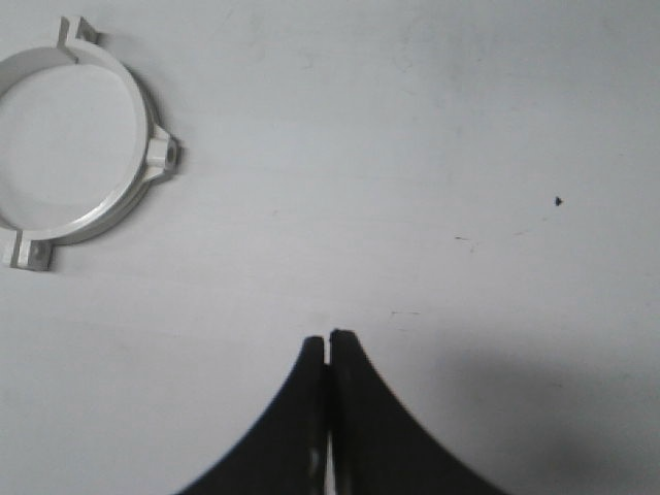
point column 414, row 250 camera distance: 287 millimetres
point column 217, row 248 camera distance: 296 millimetres
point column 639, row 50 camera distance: 292 millimetres
